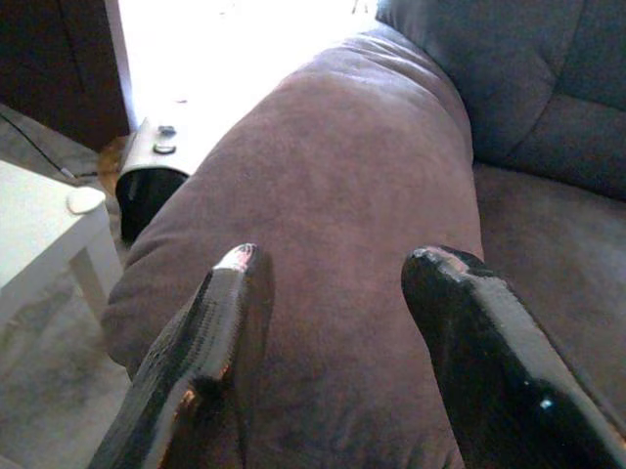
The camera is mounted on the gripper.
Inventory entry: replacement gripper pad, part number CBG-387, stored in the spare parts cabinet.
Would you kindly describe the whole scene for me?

Two dark, worn gripper fingers reach out over the padded brownish arm of a couch. Part of a white table stands on the left, with a pale and black object on the floor behind it. Very bright light washes out the area at the top of the picture.

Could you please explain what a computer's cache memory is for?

It keeps frequently used data close to the processor so that it can be reached more quickly.

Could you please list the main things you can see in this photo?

Sofa, white table, gripper fingers, floor

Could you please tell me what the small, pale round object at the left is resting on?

It is resting on the corner of the white table.

So how far away from us is the armrest @ (332, 194) in this picture? Say it as you would aloud.

twenty-seven centimetres

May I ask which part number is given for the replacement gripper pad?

CBG-387

